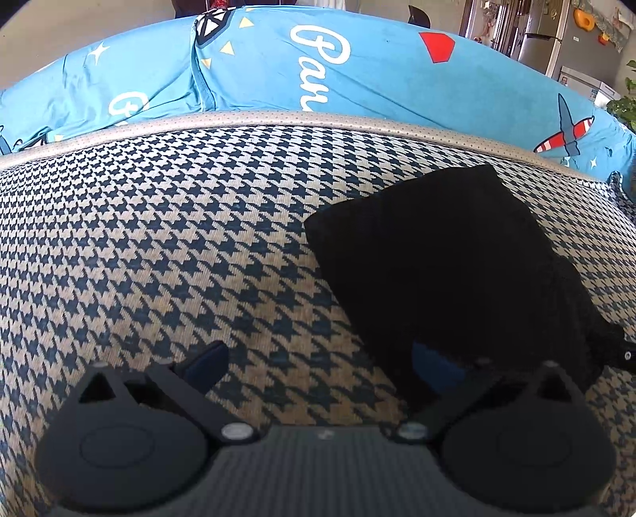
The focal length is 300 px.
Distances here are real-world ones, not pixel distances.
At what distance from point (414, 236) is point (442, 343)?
2.93 inches

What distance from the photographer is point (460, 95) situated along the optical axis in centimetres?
35.4

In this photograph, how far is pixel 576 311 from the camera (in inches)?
6.12

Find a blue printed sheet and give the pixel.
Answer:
[318,71]

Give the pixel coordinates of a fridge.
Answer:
(552,35)

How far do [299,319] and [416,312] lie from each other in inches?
2.85

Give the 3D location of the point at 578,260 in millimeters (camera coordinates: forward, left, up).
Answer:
(244, -289, 16)

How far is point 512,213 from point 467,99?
0.273 metres

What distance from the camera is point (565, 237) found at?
264mm

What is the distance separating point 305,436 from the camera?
60 millimetres

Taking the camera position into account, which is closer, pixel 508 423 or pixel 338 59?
pixel 508 423

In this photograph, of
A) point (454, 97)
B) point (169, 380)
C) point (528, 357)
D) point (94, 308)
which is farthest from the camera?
point (454, 97)

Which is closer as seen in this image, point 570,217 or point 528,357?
point 528,357

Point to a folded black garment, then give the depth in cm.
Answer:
(445,259), 18.3 cm

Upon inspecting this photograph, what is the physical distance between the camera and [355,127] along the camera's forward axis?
14.02 inches

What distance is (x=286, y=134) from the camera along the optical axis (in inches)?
12.88

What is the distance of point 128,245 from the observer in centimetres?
20.8

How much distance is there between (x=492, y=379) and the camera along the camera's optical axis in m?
0.079

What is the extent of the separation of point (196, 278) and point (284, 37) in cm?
34.3

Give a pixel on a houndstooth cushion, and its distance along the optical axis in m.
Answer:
(179, 238), 0.217 m

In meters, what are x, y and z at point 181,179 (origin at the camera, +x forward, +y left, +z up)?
(0.261, 0.143, 0.095)
